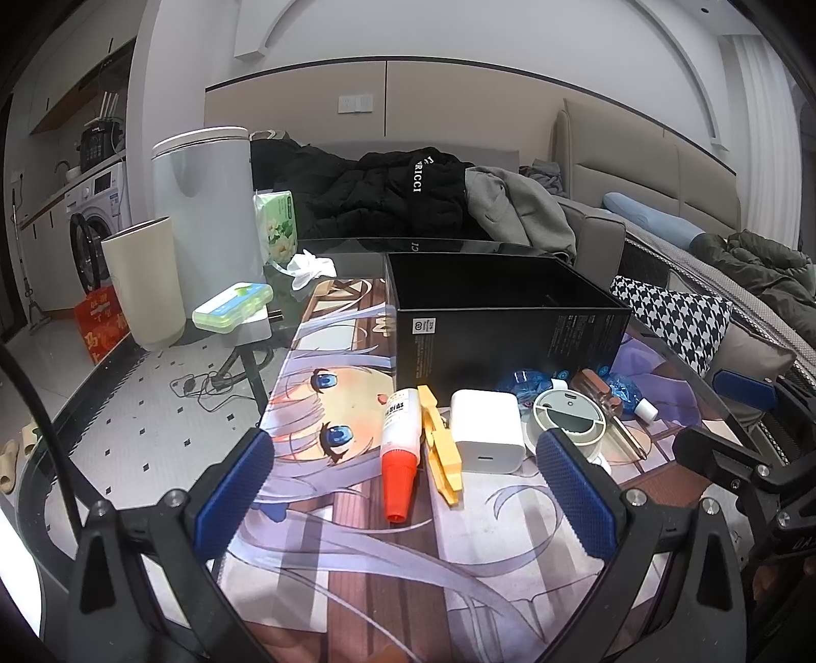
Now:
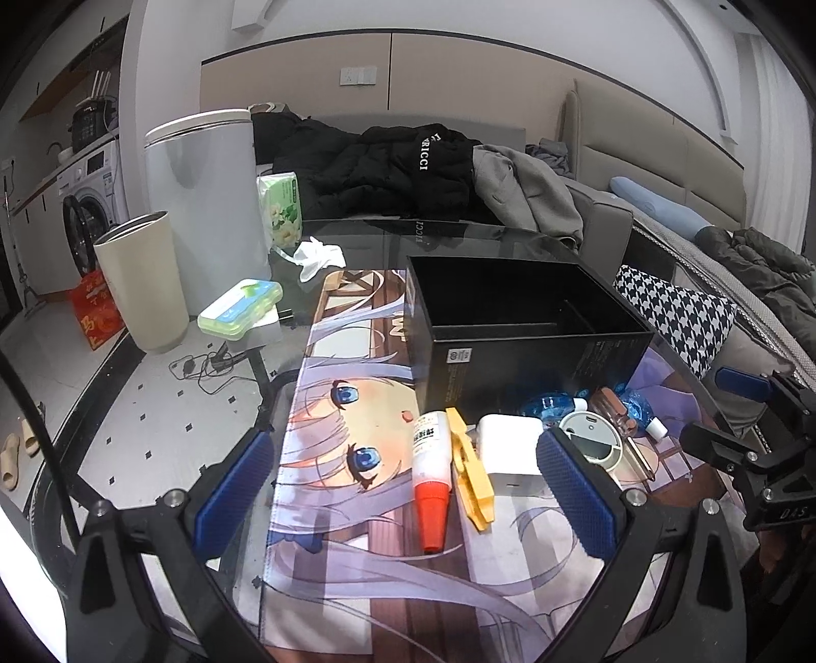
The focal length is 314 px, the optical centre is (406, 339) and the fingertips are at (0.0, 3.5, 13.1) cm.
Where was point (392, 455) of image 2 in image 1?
[365, 432]
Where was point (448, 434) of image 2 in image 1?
[418, 409]
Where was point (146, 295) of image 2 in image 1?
[147, 290]
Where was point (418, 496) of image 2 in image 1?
[384, 465]
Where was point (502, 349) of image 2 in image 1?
[469, 321]
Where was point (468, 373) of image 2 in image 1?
[436, 346]
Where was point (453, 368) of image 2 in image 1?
[419, 340]
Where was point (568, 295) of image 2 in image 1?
[550, 290]
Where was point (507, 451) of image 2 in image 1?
[479, 424]
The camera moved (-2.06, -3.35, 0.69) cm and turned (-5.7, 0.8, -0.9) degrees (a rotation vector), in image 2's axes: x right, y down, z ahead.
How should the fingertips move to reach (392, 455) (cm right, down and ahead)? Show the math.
Match in image 1: (365, 432)
Lens distortion: small
With the camera's turn undone = (365, 432) rotated by (5.7, -0.8, 0.9) degrees = (360, 398)
Parallax in y = 398 - 455 = -57 px
Pixels from centre = 398 - 339 = 59 px
Depth = (focal length × move down - pixels from centre × move ahead) / parallax = (314 × (-3.35) - 59 × 0.69) / (-57) = (-1051.9 - 40.71) / (-57) = -1092.61 / (-57) = 19.2 cm
Right of the camera ≈ -0.9 cm
Down from the camera ≈ 7.5 cm
Offset = (right, down, depth) - fingertips = (-0.9, 7.5, 19.2) - (0.0, 3.5, 13.1) = (-0.9, 4.0, 6.1) cm
Between the fingers? no
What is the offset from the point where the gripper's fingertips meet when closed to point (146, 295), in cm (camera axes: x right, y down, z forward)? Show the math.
Match in image 1: (147, 290)
Lens distortion: too large to triangulate
Depth by eye ≈ 21.2 cm
Right of the camera ≈ -23.8 cm
Down from the camera ≈ -4.0 cm
Offset = (right, down, depth) - fingertips = (-23.8, -4.0, 21.2) - (0.0, 3.5, 13.1) = (-23.8, -7.5, 8.1) cm
Between the fingers? no
